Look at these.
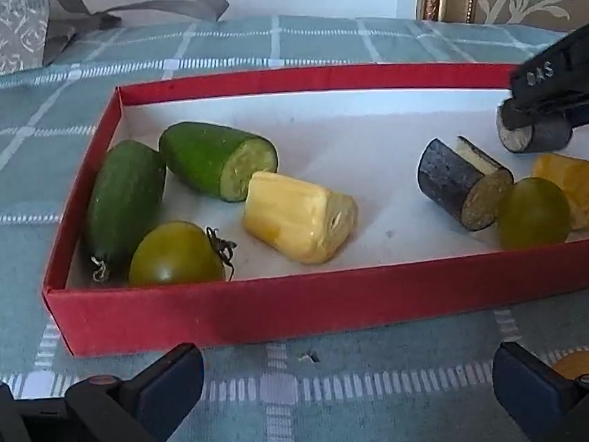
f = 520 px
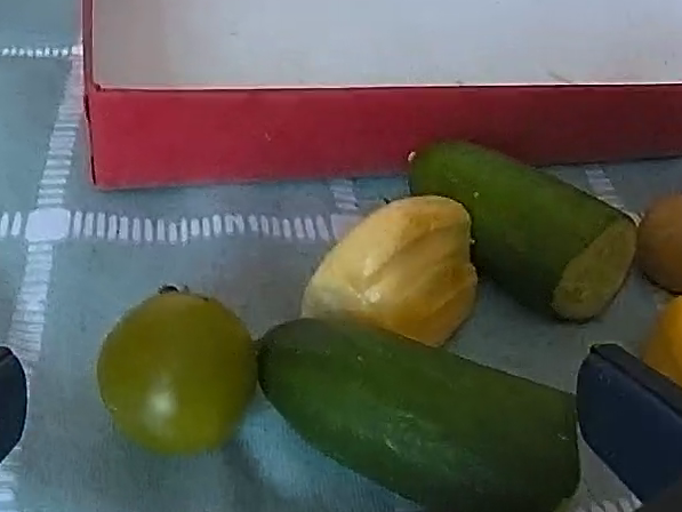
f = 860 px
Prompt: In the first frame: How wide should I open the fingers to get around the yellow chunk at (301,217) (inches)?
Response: roughly 1.3 inches

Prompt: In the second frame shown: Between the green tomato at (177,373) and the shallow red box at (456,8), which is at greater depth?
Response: The farther one is the shallow red box.

